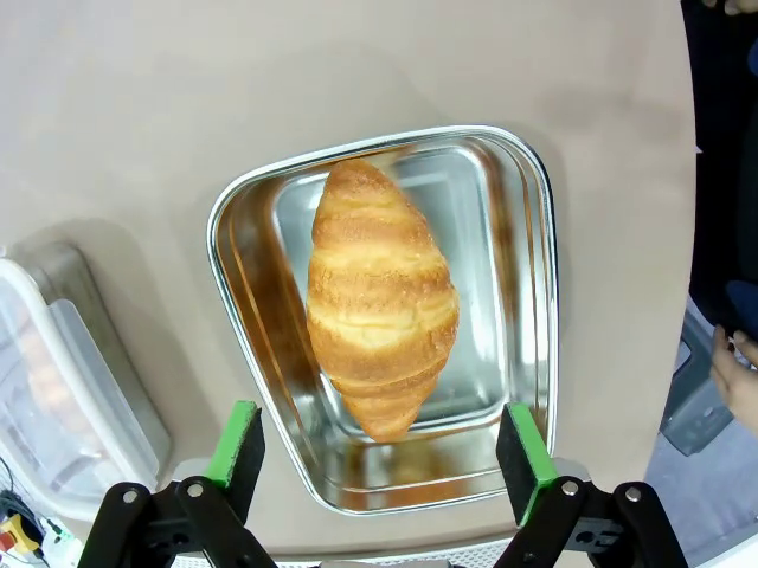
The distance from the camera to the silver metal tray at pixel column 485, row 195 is 19.2 cm.
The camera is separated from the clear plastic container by 21.2 cm.
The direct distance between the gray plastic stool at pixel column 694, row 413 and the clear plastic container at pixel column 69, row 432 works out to 122.9 cm.
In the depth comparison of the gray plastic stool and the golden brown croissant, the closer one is the golden brown croissant.
